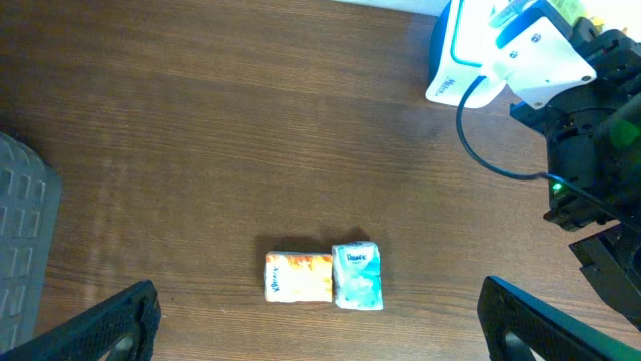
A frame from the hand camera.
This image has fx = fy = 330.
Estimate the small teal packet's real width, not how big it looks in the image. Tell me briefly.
5.1 cm, roughly.
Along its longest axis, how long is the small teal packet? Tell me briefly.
Roughly 7.3 cm.
